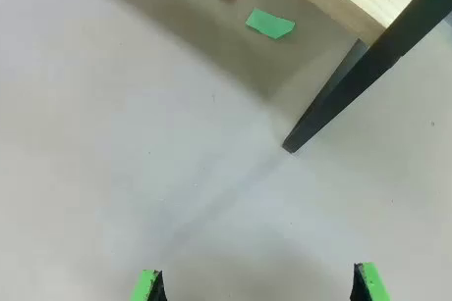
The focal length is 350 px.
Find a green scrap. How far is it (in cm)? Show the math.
Pixel: (270, 22)
Opposite edges: (247, 17), (290, 32)
Size in pixels = √((290 − 247)² + (32 − 17)²) = 46 px
Real size ≈ 3.8 cm
Depth = focal length × real size ÷ size in pixels = 350 × 3.8 ÷ 46 = 28.9 cm
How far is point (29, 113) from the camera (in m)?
0.25
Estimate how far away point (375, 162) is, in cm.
27.5
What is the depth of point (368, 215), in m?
0.27
